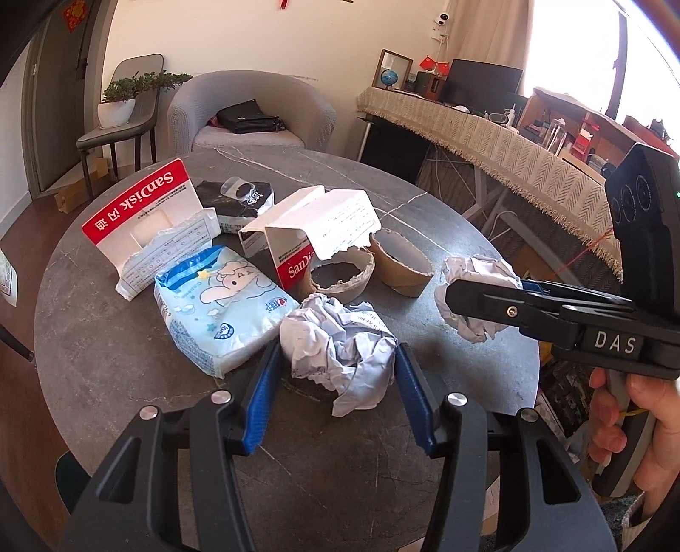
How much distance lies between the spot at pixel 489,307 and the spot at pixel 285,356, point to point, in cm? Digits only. 9.7
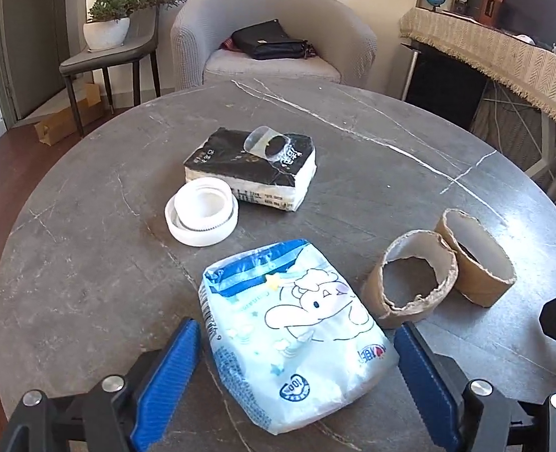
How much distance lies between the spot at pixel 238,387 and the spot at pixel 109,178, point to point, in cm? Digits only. 17.8
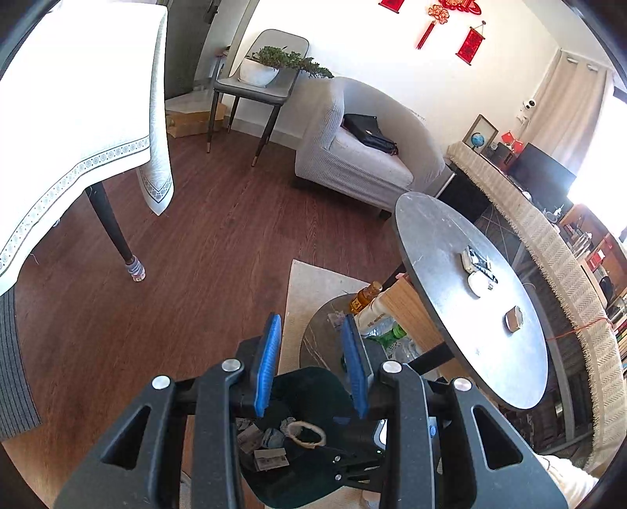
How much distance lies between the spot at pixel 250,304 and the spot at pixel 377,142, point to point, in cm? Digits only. 106.3
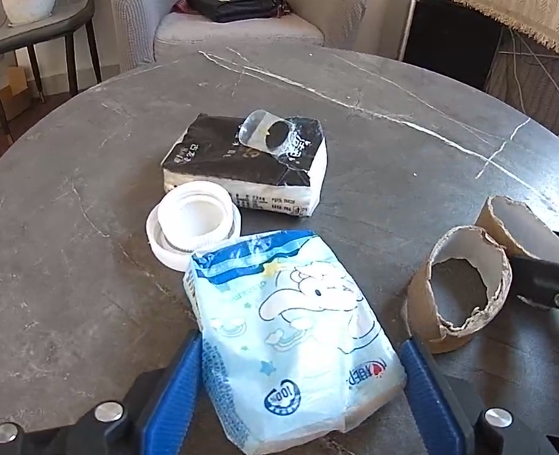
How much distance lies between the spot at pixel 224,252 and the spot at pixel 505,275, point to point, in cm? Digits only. 11.1
